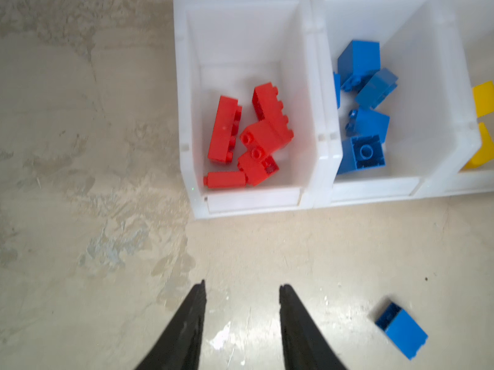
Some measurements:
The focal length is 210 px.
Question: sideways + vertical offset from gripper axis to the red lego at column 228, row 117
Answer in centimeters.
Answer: left by 1.4 and up by 4.5

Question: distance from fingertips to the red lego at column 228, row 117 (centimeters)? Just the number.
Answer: 16.3

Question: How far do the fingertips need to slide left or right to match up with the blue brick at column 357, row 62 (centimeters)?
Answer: right by 12.8

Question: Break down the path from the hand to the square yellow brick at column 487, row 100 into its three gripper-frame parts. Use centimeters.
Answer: right by 26.7, up by 5.8 and forward by 17.2

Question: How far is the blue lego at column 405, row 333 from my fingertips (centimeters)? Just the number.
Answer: 23.3

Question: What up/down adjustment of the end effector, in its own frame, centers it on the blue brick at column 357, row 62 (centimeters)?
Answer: up by 9.3

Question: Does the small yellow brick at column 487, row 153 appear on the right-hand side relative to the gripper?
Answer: Yes.

